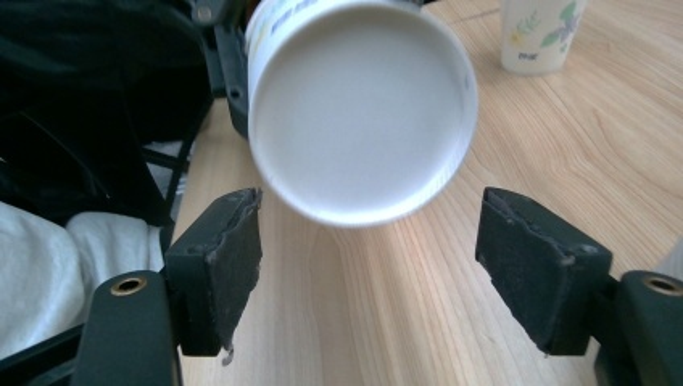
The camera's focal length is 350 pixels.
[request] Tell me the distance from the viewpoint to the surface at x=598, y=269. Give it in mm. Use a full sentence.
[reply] Measured from the camera, the surface at x=598, y=269 is 64mm away.
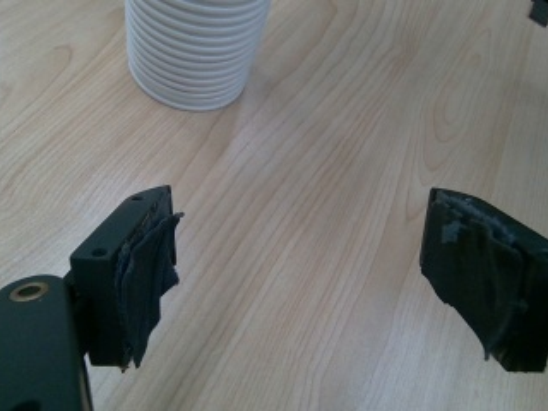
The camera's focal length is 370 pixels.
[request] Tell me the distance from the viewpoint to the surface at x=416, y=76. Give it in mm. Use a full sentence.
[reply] Measured from the camera, the surface at x=416, y=76 is 289mm away.
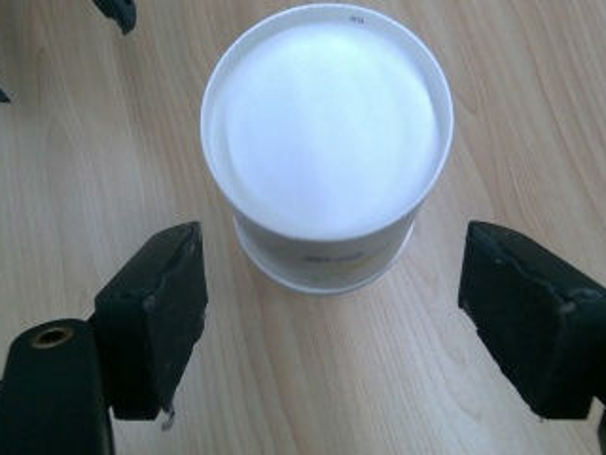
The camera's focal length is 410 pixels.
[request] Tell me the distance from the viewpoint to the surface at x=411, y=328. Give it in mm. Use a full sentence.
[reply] Measured from the camera, the surface at x=411, y=328 is 257mm away.
